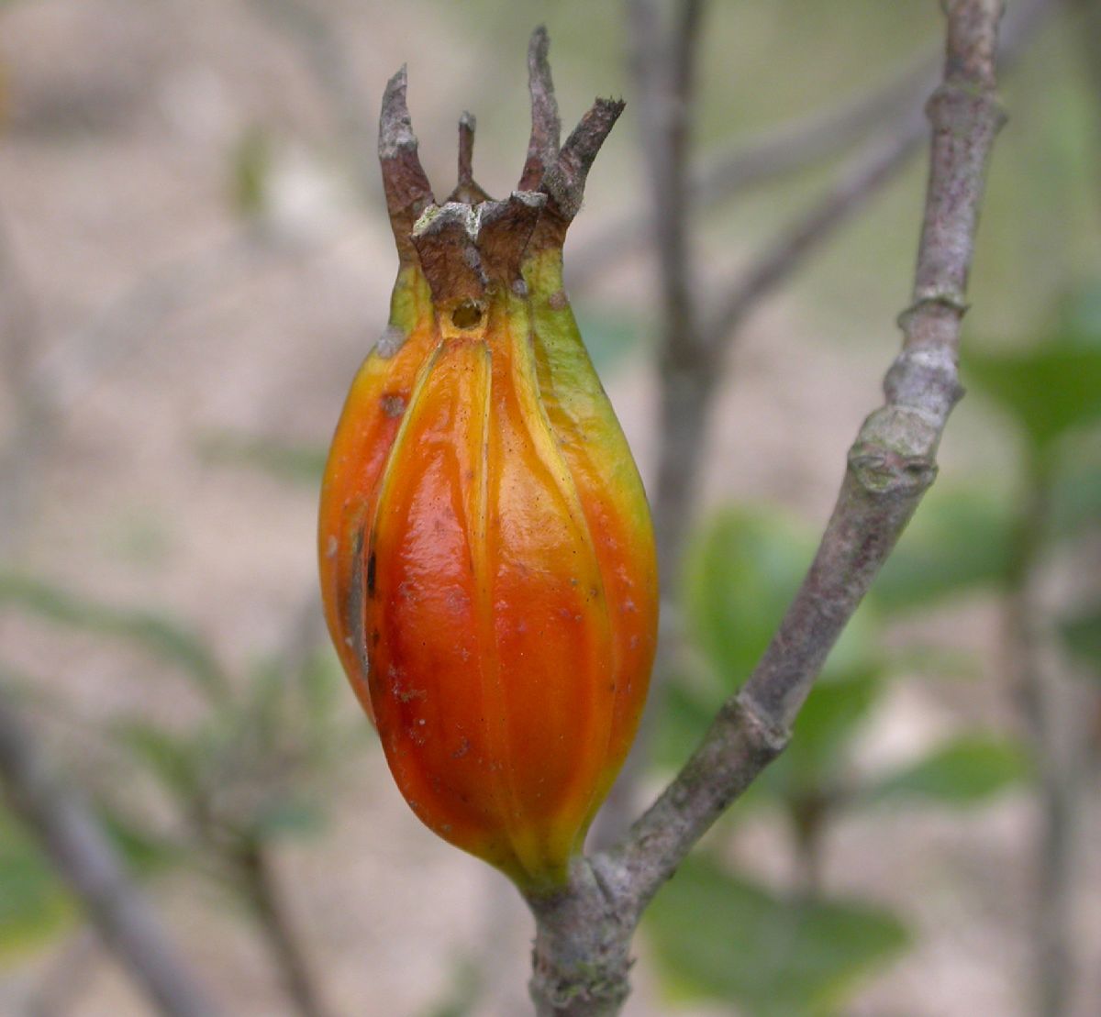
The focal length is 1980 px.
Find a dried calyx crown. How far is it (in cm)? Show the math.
Pixel: (469, 214)
Opposite edges: (401, 259), (610, 99)
Size in pixels = √((610 − 401)² + (259 − 99)²) = 263 px
Real size ≈ 1.3 cm
Distance = focal length × real size / size in pixels = 1980 × 1.3 / 263 = 9.8 cm
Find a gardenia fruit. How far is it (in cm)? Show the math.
Pixel: (491, 514)
Opposite edges: (517, 884), (538, 32)
Size in pixels = √((538 − 517)² + (884 − 32)²) = 852 px
Real size ≈ 4.2 cm
Distance = focal length × real size / size in pixels = 1980 × 4.2 / 852 = 9.8 cm
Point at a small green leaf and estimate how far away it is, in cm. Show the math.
Pixel: (959, 773)
Opposite edges: (864, 792), (1029, 759)
Size in pixels = √((1029 − 864)² + (792 − 759)²) = 168 px
Real size ≈ 1.5 cm
Distance = focal length × real size / size in pixels = 1980 × 1.5 / 168 = 17.7 cm
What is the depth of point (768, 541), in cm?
17.5
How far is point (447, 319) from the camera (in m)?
0.099
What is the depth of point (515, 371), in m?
0.099
